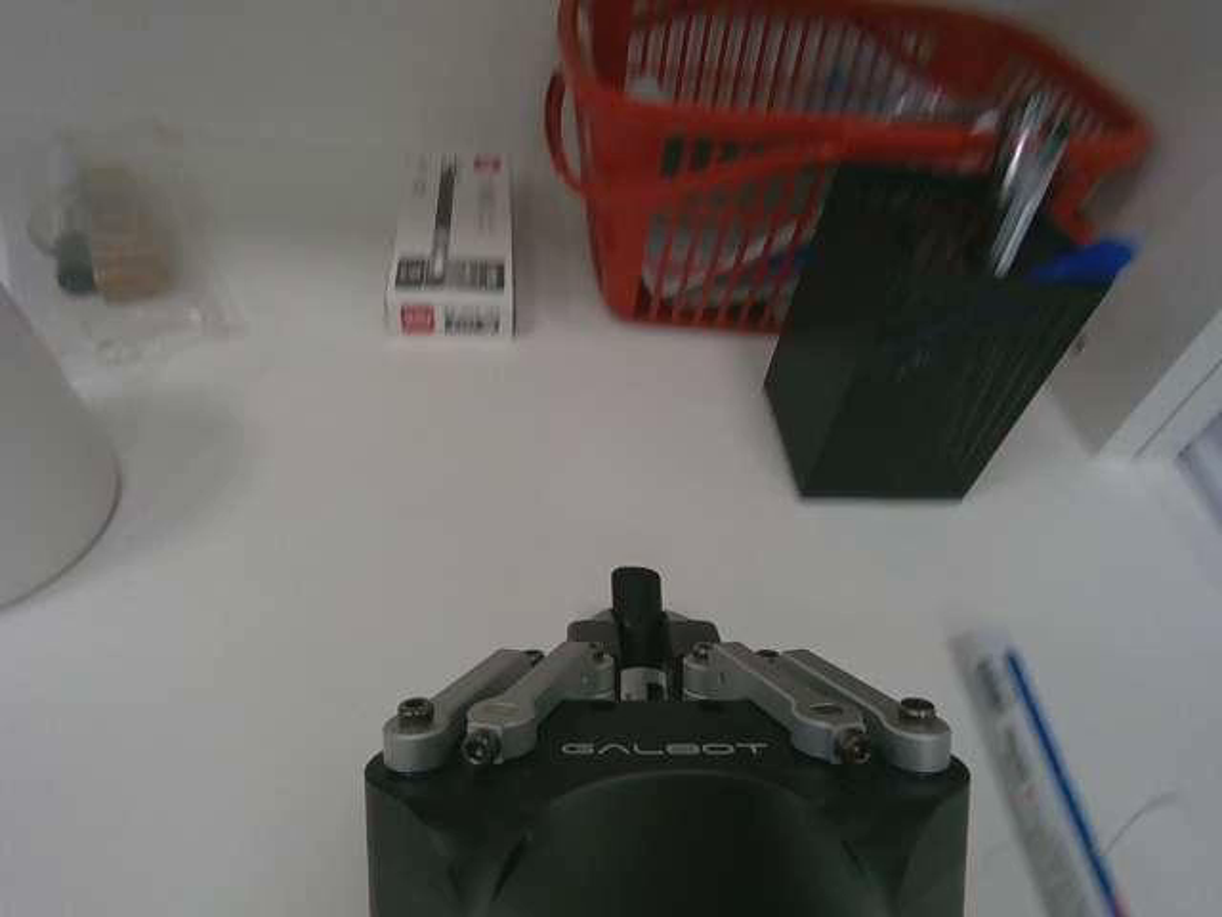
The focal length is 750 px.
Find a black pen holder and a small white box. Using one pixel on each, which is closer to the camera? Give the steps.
Black pen holder: at (938, 363), depth ≈ 25.3 cm
Small white box: at (451, 249), depth ≈ 34.9 cm
Comparison: 25.3 < 34.9
Closer to the camera: black pen holder
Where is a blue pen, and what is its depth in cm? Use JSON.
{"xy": [1070, 258], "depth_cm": 23.7}
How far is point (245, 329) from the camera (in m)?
0.319
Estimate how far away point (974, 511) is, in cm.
29.9
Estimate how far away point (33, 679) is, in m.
0.214
